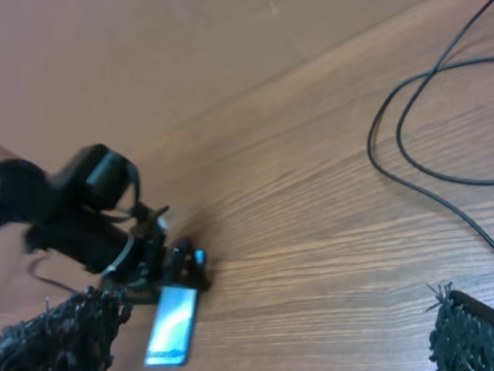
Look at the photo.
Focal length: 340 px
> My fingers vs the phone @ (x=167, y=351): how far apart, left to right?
15.3 centimeters to the left.
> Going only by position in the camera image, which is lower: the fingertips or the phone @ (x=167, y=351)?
The phone @ (x=167, y=351).
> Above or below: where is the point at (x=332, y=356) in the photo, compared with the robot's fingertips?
Below.
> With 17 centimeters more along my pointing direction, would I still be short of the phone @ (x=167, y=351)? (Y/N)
Y.
